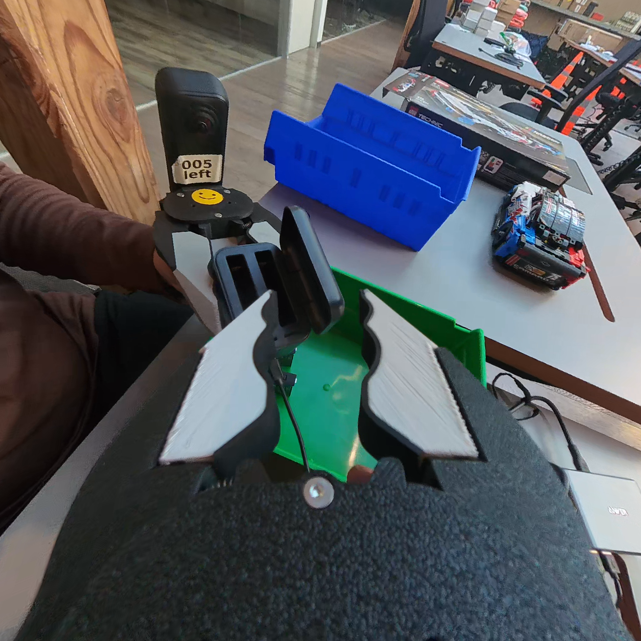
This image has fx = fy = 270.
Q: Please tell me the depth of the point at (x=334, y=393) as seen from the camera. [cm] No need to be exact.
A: 35 cm
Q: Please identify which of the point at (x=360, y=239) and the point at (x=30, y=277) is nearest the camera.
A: The point at (x=360, y=239)
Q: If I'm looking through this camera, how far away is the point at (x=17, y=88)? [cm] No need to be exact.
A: 41 cm
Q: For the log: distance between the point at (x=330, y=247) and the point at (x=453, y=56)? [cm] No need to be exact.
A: 245 cm
